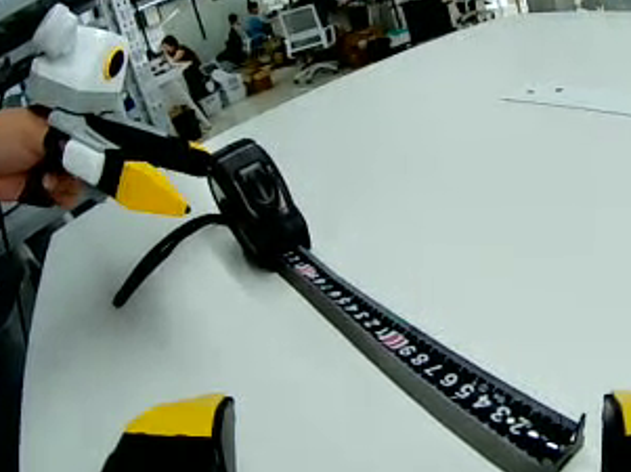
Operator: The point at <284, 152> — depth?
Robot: I'd say 54.8 cm.
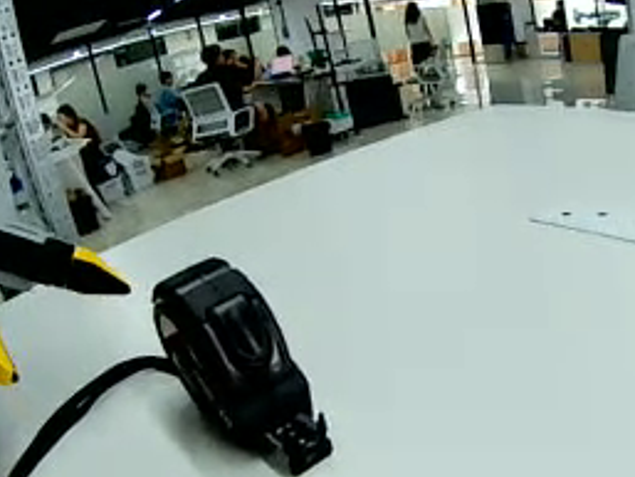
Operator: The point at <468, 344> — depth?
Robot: I'd say 29.0 cm.
